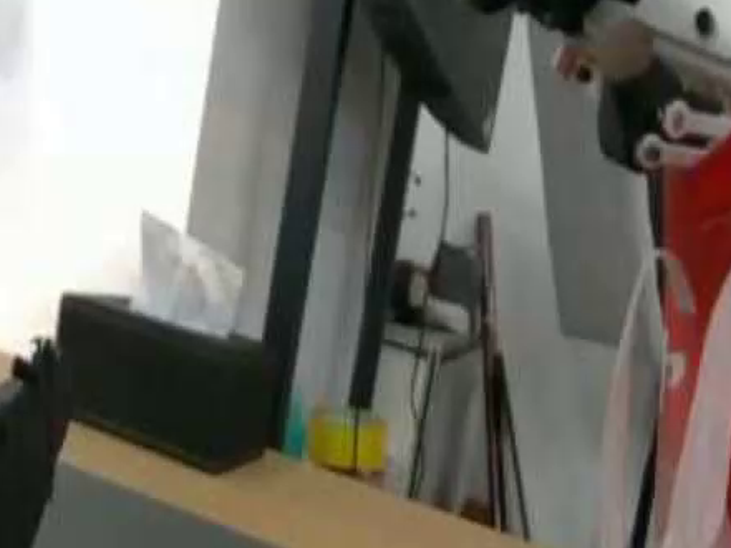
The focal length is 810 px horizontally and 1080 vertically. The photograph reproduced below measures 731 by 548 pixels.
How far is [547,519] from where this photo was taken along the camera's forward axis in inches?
125.85

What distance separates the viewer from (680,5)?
32.3 cm

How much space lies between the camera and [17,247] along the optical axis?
1098mm

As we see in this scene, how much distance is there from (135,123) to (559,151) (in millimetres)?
1300

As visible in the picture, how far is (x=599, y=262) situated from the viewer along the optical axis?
6.442 feet

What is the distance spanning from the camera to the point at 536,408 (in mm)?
3216

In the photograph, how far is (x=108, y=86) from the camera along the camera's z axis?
105.3 centimetres

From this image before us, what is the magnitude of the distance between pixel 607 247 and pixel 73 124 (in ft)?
4.142

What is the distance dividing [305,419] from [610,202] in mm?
896

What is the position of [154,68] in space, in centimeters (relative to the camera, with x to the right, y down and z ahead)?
(-26.5, -19.0, 103.2)

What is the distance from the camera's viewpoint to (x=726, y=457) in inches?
11.95

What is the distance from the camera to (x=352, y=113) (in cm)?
136.0

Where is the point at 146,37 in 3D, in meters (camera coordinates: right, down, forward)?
(-0.276, -0.220, 1.036)

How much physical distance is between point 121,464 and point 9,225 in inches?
18.57

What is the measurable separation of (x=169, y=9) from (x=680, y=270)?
0.803 metres

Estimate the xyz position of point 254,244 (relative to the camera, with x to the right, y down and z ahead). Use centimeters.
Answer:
(-16.8, -3.1, 121.3)

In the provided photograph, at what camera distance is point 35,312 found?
1087mm

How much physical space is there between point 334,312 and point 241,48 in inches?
18.41
